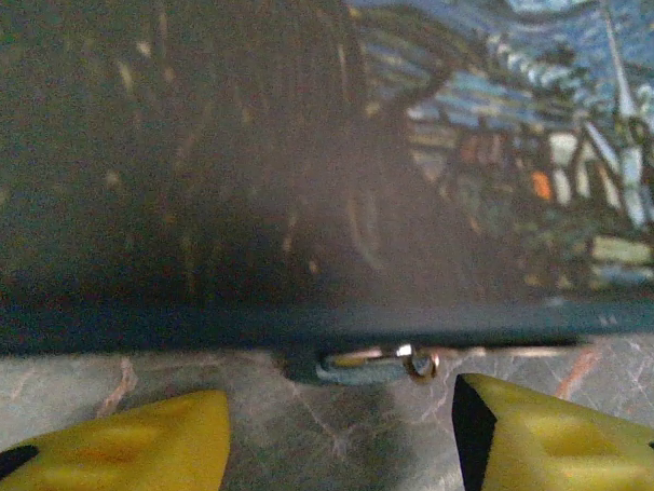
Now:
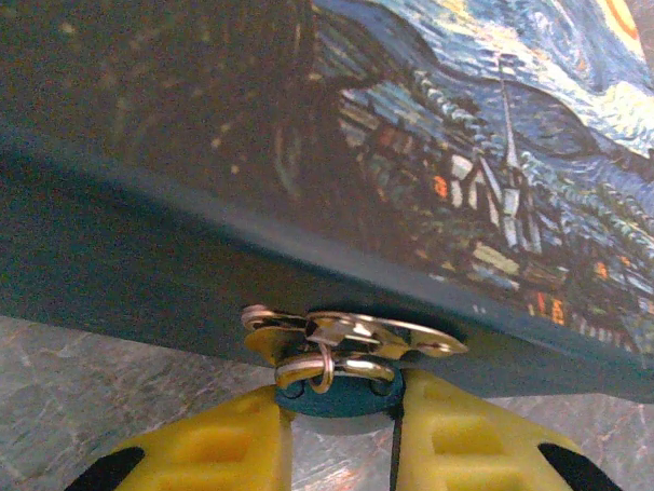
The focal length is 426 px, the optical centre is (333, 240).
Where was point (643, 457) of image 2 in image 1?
out of view
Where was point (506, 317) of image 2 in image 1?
moved
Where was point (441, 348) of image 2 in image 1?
moved
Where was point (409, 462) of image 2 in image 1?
on the gripper
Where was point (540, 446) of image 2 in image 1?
on the gripper
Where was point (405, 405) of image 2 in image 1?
on the gripper
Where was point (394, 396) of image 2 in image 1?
on the gripper
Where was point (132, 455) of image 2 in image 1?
on the gripper
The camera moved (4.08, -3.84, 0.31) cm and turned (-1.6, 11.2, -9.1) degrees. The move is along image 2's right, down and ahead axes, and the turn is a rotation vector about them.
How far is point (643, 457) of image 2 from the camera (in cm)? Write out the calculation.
In image 1: out of view, so can't triangulate
Estimated depth ≈ 24.1 cm
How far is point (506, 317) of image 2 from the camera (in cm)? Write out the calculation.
In image 1: it moved, so can't triangulate
Estimated depth ≈ 6.2 cm
